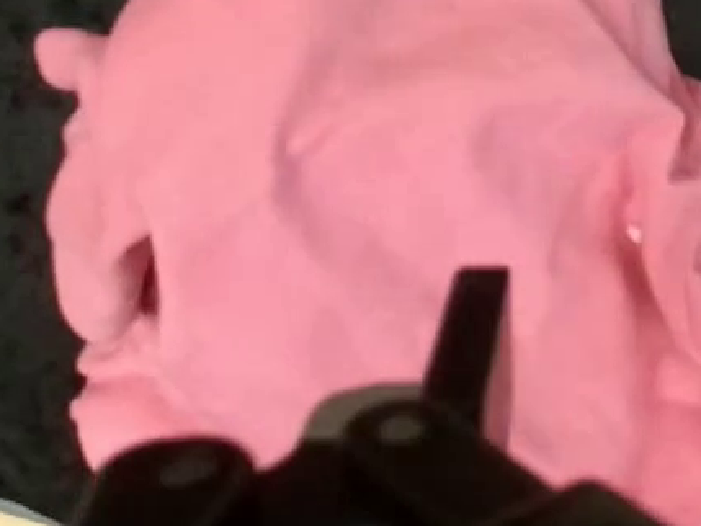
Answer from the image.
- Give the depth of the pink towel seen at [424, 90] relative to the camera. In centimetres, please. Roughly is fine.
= 28
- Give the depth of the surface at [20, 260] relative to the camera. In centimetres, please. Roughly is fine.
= 41
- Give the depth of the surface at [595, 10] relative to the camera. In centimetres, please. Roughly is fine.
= 29
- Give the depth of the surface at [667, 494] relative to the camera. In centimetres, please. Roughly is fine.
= 35
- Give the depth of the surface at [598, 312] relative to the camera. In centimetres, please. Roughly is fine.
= 32
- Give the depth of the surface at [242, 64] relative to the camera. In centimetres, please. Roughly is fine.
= 28
